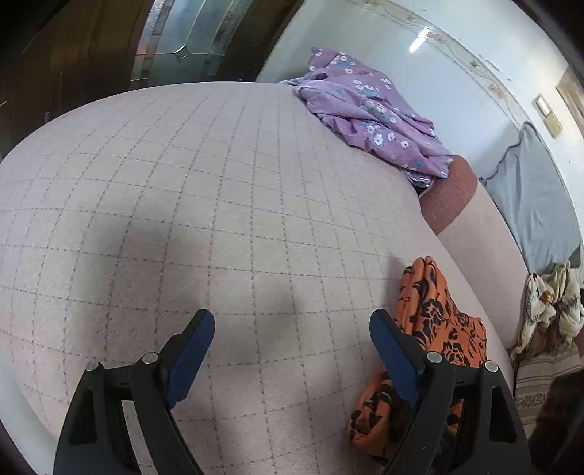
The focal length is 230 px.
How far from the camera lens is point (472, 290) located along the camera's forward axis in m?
0.55

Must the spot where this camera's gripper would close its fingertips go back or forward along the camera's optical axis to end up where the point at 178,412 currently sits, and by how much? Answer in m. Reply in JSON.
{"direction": "back", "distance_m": 0.036}

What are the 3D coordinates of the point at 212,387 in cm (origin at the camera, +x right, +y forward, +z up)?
(-4.9, 11.6, -8.5)

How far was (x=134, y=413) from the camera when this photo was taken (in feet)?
0.26

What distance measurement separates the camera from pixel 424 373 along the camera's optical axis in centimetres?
6.3

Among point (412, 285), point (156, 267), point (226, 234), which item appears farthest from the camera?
point (412, 285)

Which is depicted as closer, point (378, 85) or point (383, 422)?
point (383, 422)

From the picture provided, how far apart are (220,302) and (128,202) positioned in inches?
4.39

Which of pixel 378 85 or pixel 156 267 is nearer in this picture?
pixel 156 267

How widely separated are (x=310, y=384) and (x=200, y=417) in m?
0.09

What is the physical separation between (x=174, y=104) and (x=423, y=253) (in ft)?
1.72

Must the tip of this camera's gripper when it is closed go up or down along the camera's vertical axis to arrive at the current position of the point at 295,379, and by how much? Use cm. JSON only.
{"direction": "down", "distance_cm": 5.9}

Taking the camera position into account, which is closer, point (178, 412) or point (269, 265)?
point (178, 412)

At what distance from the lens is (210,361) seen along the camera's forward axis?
0.12m

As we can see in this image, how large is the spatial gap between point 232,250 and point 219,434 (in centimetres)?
14.0

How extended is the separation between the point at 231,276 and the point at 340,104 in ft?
1.61

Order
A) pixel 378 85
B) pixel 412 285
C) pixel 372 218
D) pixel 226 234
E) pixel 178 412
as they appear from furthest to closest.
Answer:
pixel 378 85, pixel 372 218, pixel 412 285, pixel 226 234, pixel 178 412

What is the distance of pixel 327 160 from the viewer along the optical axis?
0.38 meters

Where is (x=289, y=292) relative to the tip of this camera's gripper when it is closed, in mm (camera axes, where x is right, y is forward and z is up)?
(-1, 58, 0)

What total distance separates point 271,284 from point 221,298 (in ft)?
0.15

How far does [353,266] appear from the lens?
0.26 metres

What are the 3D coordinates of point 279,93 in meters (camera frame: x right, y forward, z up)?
(-0.030, 0.465, 0.396)

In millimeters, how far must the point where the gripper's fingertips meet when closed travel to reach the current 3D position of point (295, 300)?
58

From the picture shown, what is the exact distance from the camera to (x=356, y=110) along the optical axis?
17.90 inches

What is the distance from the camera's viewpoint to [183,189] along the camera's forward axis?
0.604 ft

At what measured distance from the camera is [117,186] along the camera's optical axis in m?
0.14

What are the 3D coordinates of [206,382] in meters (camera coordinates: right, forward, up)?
(-0.052, 0.115, -0.081)
